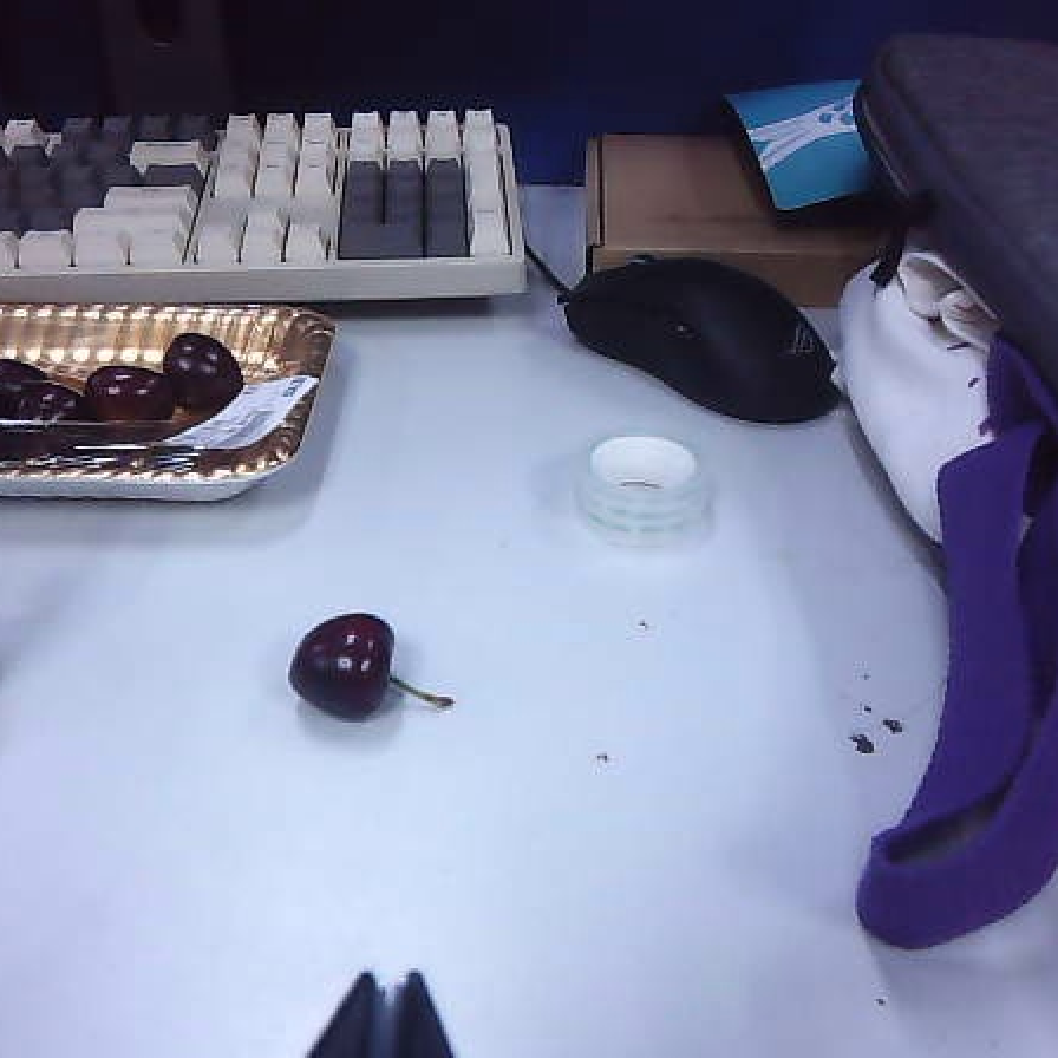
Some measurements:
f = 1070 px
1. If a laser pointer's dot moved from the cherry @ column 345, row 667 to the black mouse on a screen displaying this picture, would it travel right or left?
right
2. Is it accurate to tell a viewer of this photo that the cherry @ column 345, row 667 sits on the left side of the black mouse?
yes
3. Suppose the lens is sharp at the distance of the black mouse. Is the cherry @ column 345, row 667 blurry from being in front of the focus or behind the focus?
in front of the focus
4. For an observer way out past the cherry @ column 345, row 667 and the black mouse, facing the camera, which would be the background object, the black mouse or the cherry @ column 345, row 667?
the cherry
